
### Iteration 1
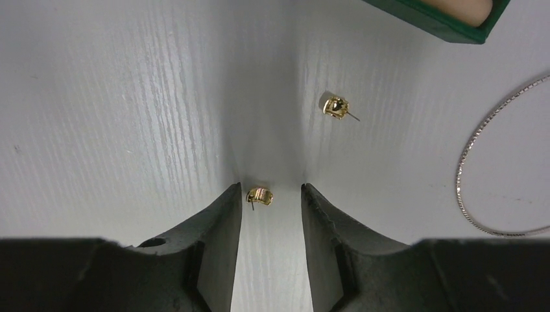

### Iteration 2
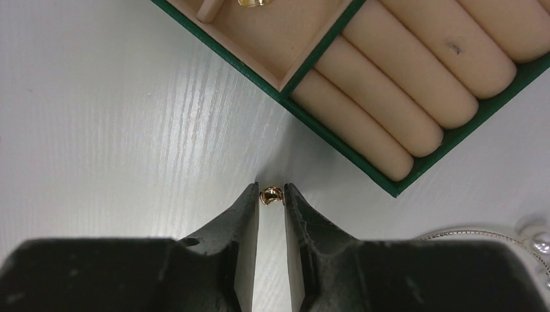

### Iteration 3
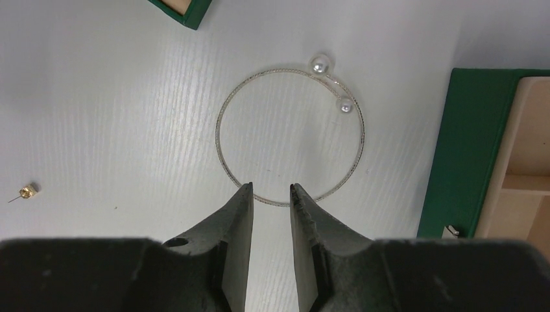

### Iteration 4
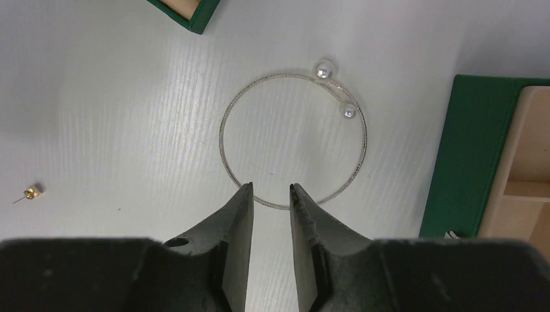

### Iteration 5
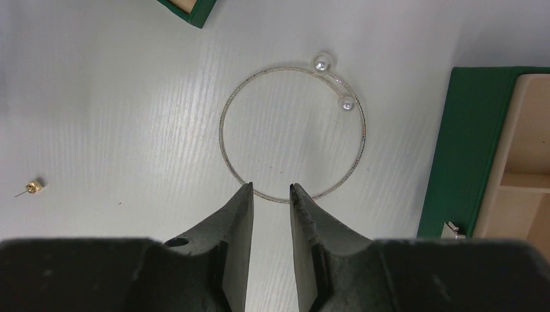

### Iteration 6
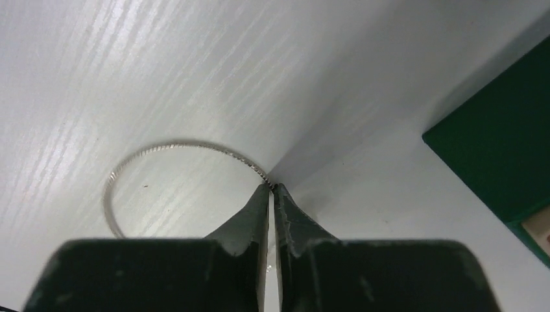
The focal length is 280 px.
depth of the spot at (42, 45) approximately 4.4 inches
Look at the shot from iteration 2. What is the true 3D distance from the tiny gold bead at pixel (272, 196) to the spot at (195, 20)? approximately 3.5 inches
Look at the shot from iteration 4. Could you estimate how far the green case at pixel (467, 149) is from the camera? approximately 6.9 inches
